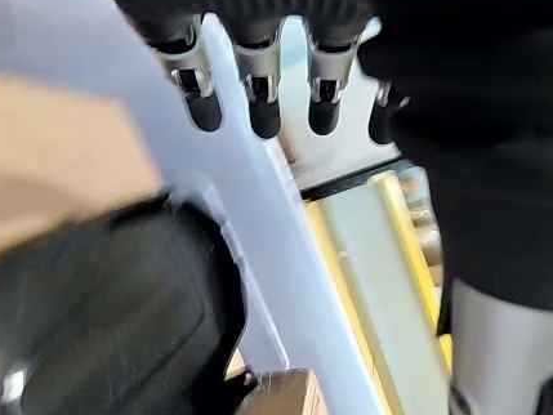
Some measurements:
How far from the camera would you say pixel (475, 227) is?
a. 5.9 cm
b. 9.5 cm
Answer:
a. 5.9 cm
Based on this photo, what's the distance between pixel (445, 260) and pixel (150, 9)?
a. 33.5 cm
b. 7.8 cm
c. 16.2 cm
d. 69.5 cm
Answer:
b. 7.8 cm
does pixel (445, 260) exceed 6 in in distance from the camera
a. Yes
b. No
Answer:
b. No
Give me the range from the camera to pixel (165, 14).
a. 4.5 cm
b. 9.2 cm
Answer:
b. 9.2 cm
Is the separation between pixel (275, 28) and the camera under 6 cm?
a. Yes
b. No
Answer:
b. No
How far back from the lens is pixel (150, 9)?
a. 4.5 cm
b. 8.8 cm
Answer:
b. 8.8 cm
